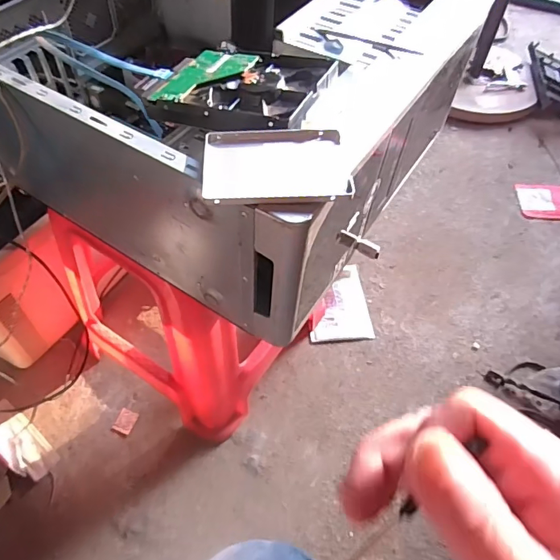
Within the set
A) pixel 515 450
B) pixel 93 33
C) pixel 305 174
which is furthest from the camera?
pixel 93 33

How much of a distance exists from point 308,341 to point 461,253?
0.447 metres

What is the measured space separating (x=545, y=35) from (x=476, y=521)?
2073mm

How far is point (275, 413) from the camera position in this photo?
862mm

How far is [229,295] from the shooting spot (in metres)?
0.428

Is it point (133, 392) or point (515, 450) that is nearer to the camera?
point (515, 450)

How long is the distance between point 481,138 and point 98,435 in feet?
4.217

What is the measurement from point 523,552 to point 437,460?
37 mm

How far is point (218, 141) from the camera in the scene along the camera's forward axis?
34.1 centimetres

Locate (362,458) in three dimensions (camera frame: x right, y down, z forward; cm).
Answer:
(3.5, 7.9, 21.2)

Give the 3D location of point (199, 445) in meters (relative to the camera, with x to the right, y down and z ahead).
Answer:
(-0.150, 0.296, 0.829)

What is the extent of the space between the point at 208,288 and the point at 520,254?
3.109 ft

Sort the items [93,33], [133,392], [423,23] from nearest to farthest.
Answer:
[423,23] < [93,33] < [133,392]

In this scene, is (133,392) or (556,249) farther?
(556,249)

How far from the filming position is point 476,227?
3.864ft

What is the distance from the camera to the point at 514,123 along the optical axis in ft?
4.750

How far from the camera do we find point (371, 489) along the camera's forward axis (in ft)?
0.676

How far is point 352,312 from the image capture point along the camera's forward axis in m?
0.999

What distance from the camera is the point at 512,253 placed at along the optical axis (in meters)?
1.137

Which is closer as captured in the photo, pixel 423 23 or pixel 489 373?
pixel 423 23

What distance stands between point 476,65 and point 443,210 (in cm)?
62.4

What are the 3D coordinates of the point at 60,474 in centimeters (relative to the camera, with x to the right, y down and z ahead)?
(-38.9, 34.0, 78.7)

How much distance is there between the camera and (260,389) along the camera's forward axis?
35.16 inches
